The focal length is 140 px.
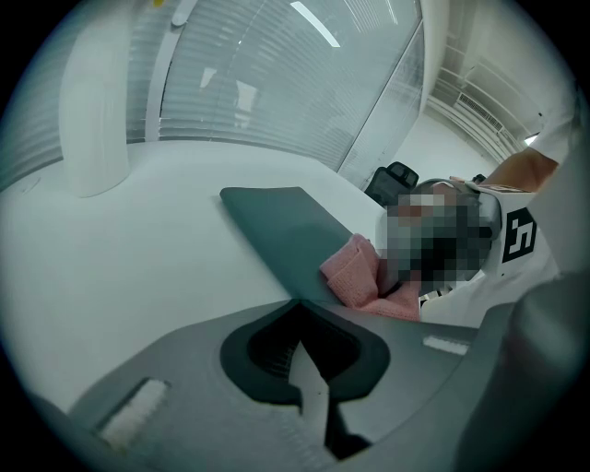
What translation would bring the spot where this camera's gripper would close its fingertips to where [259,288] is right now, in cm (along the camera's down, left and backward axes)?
(-0.5, 4.0, -0.6)

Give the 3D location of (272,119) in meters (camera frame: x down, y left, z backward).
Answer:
(-0.406, 0.085, -0.411)

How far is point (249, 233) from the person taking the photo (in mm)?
145

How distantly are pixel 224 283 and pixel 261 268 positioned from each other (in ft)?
0.122

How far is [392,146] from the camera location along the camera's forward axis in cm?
171.6

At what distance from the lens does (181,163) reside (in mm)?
191

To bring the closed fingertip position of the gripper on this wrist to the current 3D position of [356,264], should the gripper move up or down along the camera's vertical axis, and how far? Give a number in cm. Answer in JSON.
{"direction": "up", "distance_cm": 2.2}

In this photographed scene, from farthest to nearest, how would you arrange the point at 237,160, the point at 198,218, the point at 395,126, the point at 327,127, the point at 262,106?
the point at 395,126, the point at 327,127, the point at 262,106, the point at 237,160, the point at 198,218

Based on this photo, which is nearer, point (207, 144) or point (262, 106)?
point (207, 144)

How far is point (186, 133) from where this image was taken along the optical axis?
264 mm

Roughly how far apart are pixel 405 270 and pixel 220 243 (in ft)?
0.599

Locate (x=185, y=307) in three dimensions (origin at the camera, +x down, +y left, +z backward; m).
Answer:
(0.054, 0.080, -0.078)

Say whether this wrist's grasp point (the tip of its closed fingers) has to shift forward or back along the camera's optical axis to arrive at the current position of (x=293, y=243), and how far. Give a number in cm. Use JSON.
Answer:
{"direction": "forward", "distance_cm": 5.0}

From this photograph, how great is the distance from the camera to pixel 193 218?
0.133 m

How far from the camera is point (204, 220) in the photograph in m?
0.139

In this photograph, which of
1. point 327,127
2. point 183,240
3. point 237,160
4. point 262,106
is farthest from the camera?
point 327,127

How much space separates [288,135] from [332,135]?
33.2 cm

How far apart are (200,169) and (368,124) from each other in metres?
1.170

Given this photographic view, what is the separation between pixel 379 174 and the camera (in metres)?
1.282

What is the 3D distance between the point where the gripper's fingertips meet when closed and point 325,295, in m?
0.035

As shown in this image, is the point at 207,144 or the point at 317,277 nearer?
the point at 317,277

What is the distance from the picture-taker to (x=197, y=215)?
0.456 ft

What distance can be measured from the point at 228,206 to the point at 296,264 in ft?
0.353

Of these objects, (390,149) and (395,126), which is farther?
(390,149)

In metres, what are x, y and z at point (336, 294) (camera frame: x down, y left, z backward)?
(0.064, -0.042, -0.136)

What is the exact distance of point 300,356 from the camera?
0.105 meters

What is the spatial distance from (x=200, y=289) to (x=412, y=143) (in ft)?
12.072
